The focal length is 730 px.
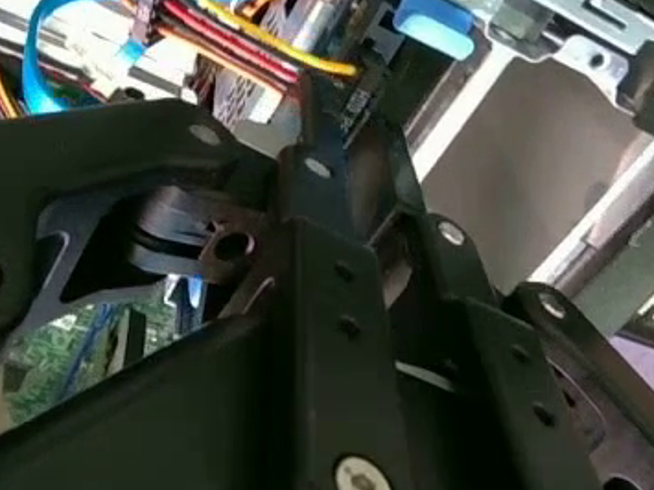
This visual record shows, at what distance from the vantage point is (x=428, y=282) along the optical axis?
4.67 inches

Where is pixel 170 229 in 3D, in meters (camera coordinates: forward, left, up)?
(0.111, 0.024, 0.002)

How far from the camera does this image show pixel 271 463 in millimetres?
74

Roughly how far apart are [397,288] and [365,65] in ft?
0.182

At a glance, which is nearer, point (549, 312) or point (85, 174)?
point (85, 174)

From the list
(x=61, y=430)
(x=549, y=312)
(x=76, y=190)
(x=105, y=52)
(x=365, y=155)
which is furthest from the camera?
(x=105, y=52)

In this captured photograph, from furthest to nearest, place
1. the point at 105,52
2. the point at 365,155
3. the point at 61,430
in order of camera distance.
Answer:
the point at 105,52
the point at 365,155
the point at 61,430

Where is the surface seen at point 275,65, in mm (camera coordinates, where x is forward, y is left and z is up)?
(152, 11, 38)

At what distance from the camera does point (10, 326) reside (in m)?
0.071

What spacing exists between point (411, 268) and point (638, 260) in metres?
0.078

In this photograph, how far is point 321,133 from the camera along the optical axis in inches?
5.12

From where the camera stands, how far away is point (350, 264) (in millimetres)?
99

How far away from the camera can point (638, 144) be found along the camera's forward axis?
17.5 centimetres

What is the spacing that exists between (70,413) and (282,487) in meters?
0.022

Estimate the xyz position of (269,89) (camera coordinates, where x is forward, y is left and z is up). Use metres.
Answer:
(0.155, 0.012, 0.034)

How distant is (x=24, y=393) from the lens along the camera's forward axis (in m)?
0.413

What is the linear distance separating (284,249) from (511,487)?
4.0 centimetres

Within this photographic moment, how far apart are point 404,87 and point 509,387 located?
0.088 m

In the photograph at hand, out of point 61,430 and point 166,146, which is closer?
point 61,430

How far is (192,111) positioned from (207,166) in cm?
1.3

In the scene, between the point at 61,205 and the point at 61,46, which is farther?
the point at 61,46

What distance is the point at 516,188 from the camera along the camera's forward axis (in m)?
0.240

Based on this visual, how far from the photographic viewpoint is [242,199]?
114 millimetres
